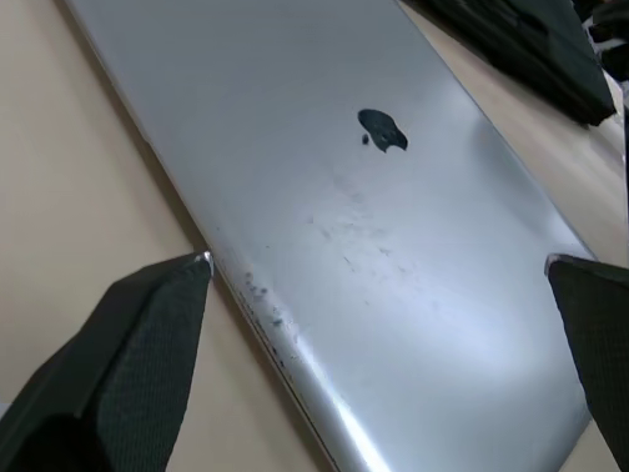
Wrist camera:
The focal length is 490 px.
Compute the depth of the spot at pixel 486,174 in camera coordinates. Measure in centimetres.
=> The camera is 25.8 centimetres from the spot at pixel 486,174.
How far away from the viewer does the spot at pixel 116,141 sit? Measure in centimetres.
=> About 17.9 centimetres.
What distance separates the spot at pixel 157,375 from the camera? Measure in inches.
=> 2.9 inches.
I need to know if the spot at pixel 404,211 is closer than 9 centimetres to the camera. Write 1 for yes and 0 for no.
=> 0
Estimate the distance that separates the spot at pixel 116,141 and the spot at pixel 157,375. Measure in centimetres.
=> It comes to 12.8 centimetres.
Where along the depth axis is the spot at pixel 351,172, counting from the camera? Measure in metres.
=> Looks like 0.198 metres.
